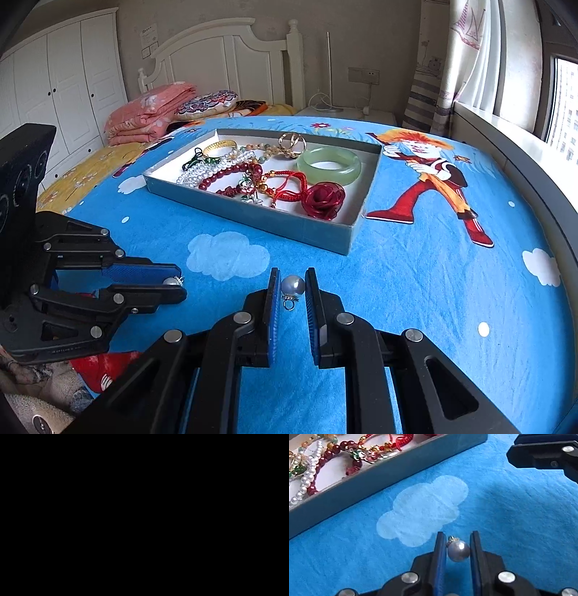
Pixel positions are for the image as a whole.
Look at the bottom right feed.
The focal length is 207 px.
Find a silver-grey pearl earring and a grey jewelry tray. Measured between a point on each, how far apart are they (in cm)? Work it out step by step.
Silver-grey pearl earring: pixel (458, 552), depth ~ 11.3 cm
Grey jewelry tray: pixel (363, 484), depth ~ 16.0 cm
Gap across the image ~ 8.9 cm
Depth gap = 16.0 - 11.3 = 4.7 cm
Straight-line distance = sqrt(gap across the image**2 + depth gap**2) = sqrt(8.9**2 + 4.7**2) = 10.1 cm
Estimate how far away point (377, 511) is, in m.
0.164
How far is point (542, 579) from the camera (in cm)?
12.3
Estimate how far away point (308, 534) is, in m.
0.147
